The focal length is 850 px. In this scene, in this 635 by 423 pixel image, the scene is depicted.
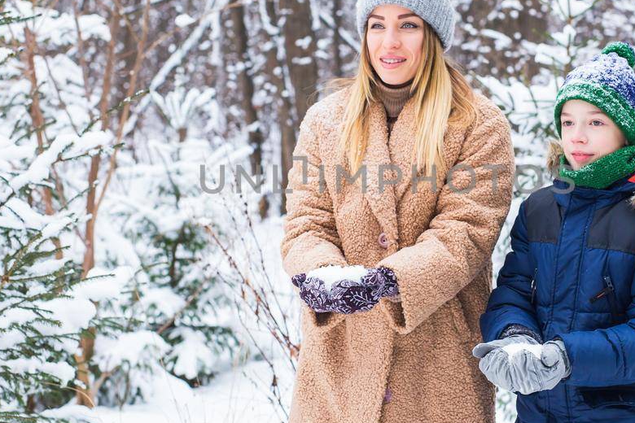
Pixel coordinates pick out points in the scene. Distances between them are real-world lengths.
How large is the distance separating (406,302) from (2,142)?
1.39 metres

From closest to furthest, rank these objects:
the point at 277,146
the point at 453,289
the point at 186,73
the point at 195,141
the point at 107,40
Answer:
the point at 453,289
the point at 107,40
the point at 195,141
the point at 186,73
the point at 277,146

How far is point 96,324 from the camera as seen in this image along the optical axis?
3.04m

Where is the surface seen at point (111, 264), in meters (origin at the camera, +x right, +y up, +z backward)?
(-1.06, -0.27, -4.54)

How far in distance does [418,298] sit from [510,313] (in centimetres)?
25

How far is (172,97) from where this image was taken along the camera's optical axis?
5343 millimetres

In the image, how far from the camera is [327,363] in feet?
6.73

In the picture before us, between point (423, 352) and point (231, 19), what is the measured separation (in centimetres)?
896

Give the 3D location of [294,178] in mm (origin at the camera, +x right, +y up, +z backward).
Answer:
(-58, 86, -2205)

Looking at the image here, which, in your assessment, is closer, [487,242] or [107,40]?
[487,242]

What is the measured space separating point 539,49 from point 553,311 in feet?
6.44

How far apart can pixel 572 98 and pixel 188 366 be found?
9.92ft

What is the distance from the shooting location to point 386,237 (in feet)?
6.65

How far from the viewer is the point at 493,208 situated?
79.8 inches

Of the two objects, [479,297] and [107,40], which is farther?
[107,40]

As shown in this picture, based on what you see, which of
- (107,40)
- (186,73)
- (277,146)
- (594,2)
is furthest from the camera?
(277,146)

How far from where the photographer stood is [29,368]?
2.41 meters

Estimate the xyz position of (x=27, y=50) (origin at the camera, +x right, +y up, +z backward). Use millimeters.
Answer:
(-1267, 712, -3818)

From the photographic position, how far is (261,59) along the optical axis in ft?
35.1

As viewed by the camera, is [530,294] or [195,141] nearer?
[530,294]

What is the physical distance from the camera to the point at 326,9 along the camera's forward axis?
8.68m

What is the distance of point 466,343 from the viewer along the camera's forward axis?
2042 mm

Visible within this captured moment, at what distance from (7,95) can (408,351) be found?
10.2 feet
